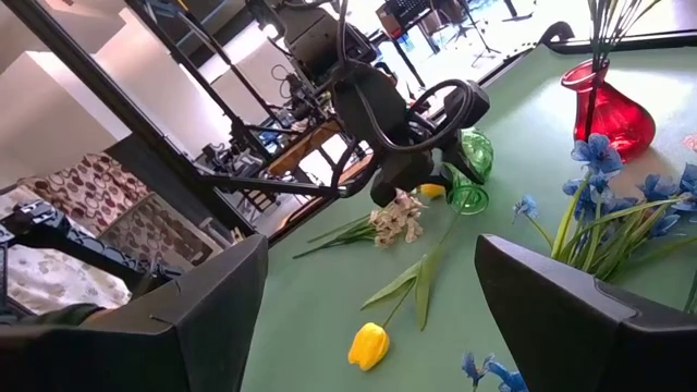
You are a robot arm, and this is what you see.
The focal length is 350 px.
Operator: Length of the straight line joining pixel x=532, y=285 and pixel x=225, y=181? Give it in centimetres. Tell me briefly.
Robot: From pixel x=532, y=285 to pixel x=225, y=181 it is 73.1 cm.
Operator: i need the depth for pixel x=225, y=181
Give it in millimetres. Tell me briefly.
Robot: Pixel x=225, y=181 is at a depth of 747 mm.
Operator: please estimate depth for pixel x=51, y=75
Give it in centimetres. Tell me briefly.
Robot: Seen from the camera, pixel x=51, y=75 lies at a depth of 328.7 cm.
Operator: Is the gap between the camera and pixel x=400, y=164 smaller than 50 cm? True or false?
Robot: True
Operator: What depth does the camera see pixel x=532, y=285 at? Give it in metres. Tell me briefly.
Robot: Pixel x=532, y=285 appears at a camera distance of 0.081 m.
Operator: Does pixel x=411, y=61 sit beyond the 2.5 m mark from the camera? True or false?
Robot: True
